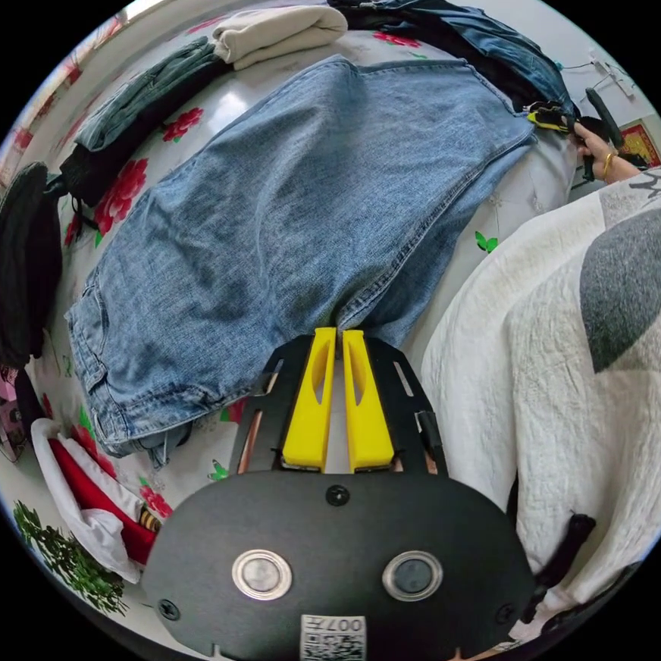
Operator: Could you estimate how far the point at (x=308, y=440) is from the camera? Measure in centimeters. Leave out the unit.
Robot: 7
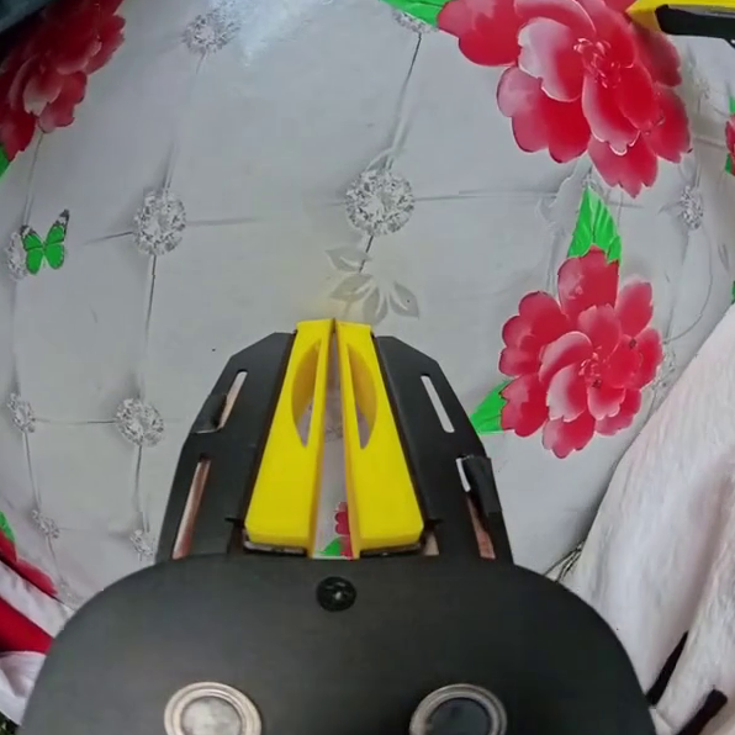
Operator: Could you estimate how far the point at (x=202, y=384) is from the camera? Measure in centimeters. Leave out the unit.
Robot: 18
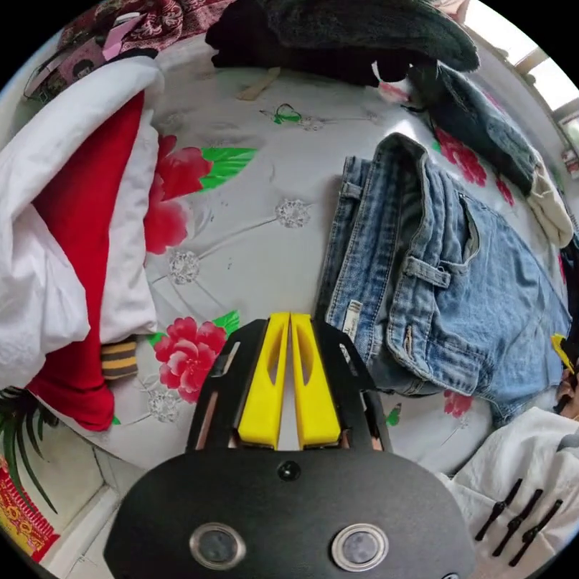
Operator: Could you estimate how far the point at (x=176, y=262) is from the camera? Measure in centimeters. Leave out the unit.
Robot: 17
